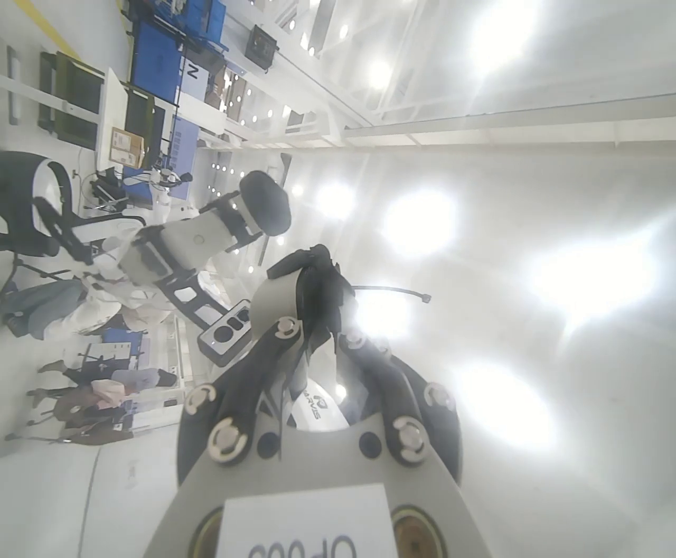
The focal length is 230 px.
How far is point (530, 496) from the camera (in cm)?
172.3
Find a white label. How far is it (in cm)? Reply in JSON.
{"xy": [348, 522], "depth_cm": 5.0}
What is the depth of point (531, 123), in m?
1.591
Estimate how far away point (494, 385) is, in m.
1.856
